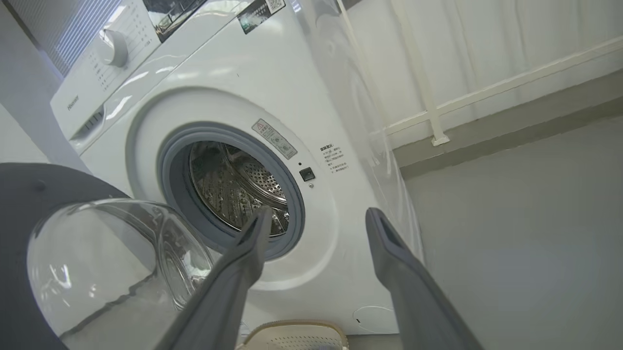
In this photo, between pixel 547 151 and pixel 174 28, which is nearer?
pixel 174 28

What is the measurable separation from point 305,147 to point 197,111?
7.61 inches

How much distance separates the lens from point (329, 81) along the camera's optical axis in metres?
0.336

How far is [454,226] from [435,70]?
2.228 ft

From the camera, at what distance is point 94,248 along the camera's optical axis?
0.295 metres

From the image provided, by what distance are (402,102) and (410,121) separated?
0.096 m

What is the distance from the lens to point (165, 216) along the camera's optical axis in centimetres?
40.9

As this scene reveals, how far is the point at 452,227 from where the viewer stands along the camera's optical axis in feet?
2.493

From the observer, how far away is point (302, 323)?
556mm

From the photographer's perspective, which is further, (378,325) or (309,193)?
(378,325)

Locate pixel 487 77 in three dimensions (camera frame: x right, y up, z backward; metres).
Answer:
(0.753, 0.412, -0.990)

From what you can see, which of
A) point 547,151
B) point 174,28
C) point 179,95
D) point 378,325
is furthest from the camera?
point 547,151

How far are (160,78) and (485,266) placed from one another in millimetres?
815

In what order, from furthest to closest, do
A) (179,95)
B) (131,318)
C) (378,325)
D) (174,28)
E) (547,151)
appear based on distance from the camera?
(547,151)
(378,325)
(179,95)
(174,28)
(131,318)

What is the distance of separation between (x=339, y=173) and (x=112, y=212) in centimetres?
33.3

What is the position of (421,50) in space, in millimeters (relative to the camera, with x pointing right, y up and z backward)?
(475, 526, -1005)

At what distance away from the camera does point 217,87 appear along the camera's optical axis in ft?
1.172

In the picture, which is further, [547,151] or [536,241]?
[547,151]

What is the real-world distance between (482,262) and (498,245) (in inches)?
2.81

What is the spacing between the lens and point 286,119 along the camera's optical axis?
1.150 ft

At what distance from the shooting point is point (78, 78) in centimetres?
43.6

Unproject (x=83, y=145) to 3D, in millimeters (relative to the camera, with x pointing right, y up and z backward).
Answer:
(-499, 66, -519)

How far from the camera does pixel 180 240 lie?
408mm
